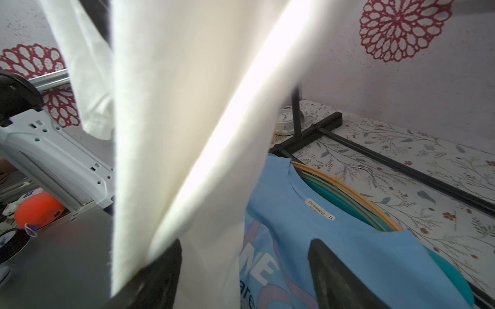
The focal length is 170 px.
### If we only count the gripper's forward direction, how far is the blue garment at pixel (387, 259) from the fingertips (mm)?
62 millimeters from the fingertips.

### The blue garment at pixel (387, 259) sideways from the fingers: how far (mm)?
159 millimeters right, approximately.

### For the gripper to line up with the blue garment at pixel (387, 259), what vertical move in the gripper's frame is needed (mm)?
Roughly 101 millimeters down.

